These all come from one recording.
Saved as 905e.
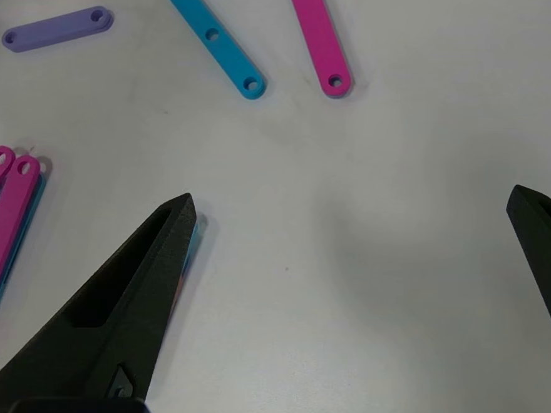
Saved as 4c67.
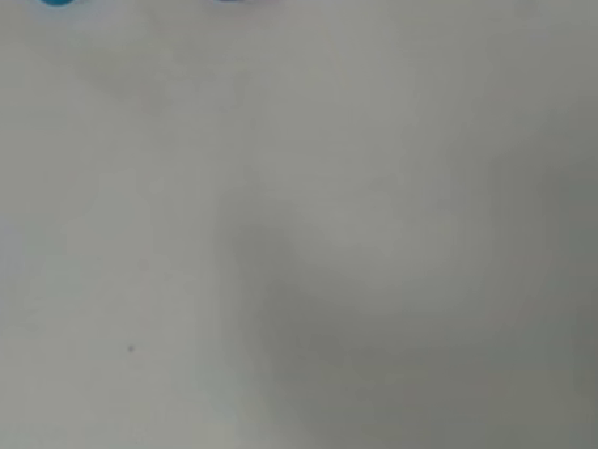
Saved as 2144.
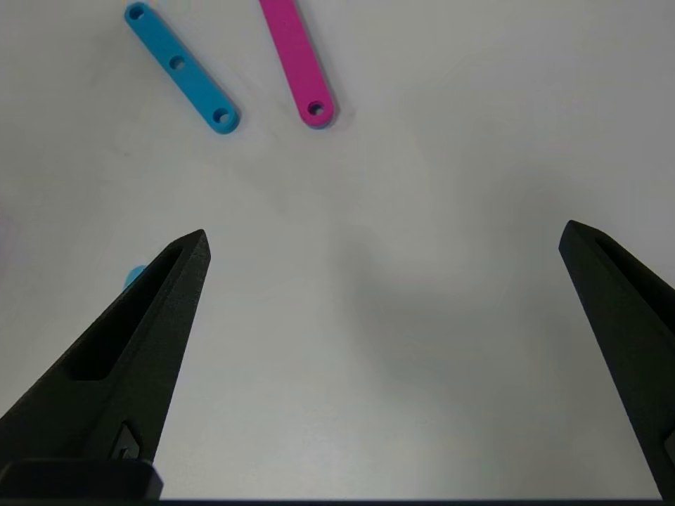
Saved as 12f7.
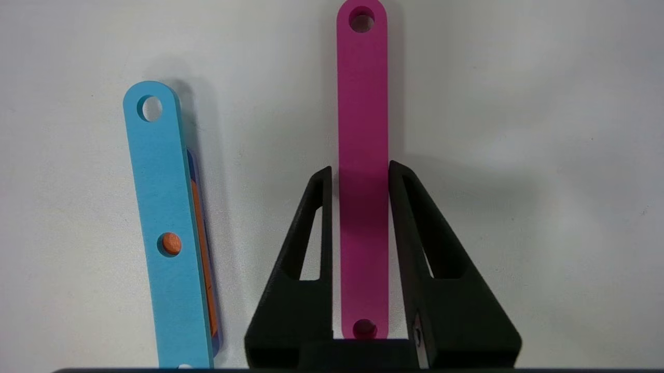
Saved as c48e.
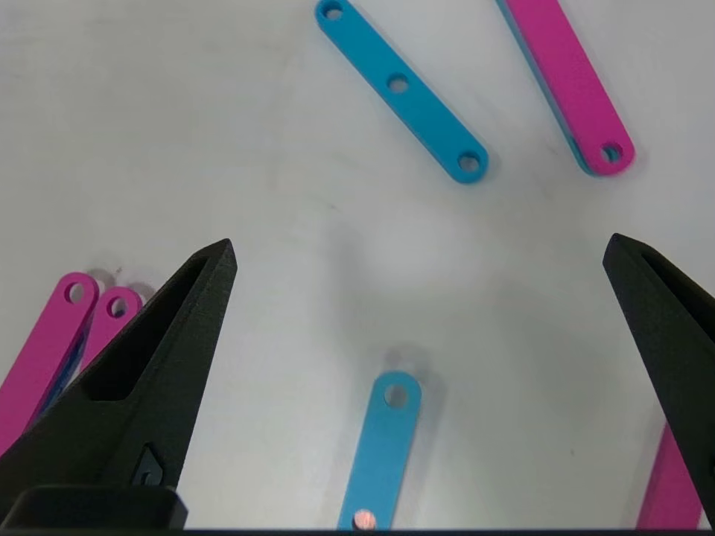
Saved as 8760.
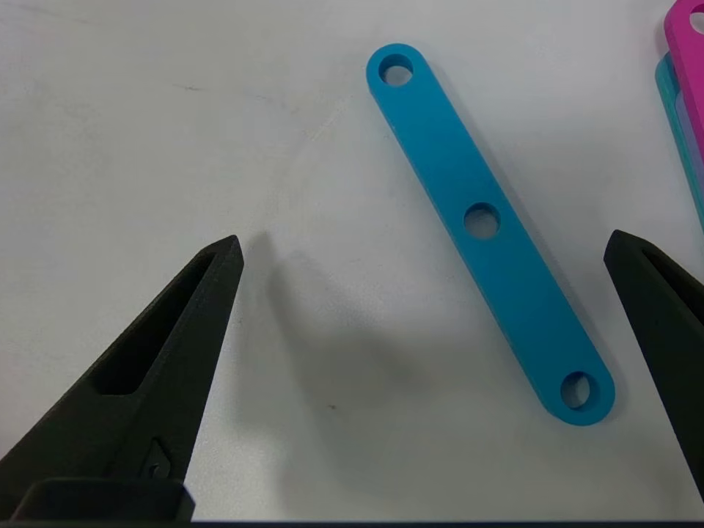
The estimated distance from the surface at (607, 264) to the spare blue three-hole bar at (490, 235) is 3 centimeters.
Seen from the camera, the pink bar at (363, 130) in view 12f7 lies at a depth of 12 centimeters.
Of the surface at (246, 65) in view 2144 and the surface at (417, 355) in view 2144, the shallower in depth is the surface at (417, 355) in view 2144.
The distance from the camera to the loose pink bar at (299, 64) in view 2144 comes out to 27 centimeters.
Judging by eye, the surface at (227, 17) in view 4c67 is 28 centimeters from the camera.
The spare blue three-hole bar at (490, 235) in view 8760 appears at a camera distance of 13 centimeters.
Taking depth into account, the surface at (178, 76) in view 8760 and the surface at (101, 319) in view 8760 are 8 centimeters apart.
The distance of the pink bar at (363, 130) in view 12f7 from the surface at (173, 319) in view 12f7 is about 10 centimeters.
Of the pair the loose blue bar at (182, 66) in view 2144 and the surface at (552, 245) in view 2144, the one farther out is the loose blue bar at (182, 66) in view 2144.
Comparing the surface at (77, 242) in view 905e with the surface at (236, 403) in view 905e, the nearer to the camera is the surface at (236, 403) in view 905e.
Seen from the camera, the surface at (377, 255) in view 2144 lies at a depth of 25 centimeters.
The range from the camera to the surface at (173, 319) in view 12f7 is 12 centimeters.
